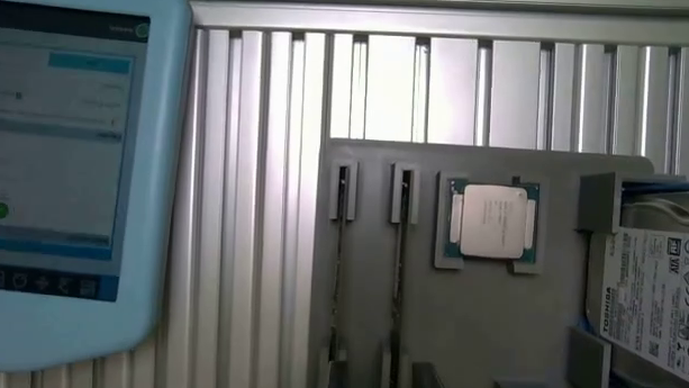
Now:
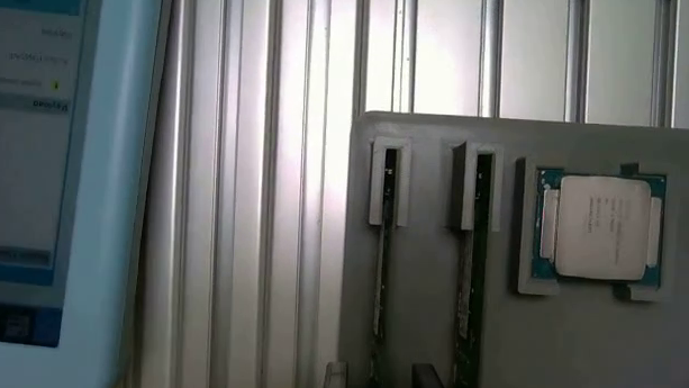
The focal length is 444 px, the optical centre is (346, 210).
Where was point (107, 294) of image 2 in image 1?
[149, 265]
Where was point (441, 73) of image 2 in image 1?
[384, 110]
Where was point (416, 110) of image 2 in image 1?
[366, 135]
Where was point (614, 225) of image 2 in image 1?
[501, 219]
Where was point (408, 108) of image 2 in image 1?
[361, 135]
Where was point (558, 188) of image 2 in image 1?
[462, 193]
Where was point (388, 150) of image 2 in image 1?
[341, 167]
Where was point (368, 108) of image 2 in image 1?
[331, 135]
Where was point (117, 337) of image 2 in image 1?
[155, 295]
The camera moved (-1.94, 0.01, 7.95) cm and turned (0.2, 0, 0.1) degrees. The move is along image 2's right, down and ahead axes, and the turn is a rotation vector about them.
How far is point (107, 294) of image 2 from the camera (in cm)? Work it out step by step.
Same point in image 1: (149, 265)
Lens distortion: small
Corrected for the turn = (149, 265) rotated by (-0.2, 0, -0.1) degrees = (149, 267)
Shift in x = 149 − 107 = 42 px
Pixels from centre = 149 − 346 = -197 px
Depth = (focal length × move right − pixels from centre × move ahead) ÷ shift = (444 × (-1.94) − (-197) × 7.95) ÷ 42 = (-861.36 − (-1566.15)) ÷ 42 = 704.79 ÷ 42 = 16.8 cm
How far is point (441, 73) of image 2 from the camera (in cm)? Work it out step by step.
Same point in image 1: (384, 110)
Lens distortion: small
Corrected for the turn = (384, 110) rotated by (-0.2, 0, -0.1) degrees = (384, 112)
Shift in x = 384 − 441 = -57 px
Pixels from centre = 384 − 346 = 38 px
Depth = (focal length × move right − pixels from centre × move ahead) ÷ shift = (444 × (-1.94) − 38 × 7.95) ÷ (-57) = (-861.36 − 302.1) ÷ (-57) = -1163.46 ÷ (-57) = 20.4 cm
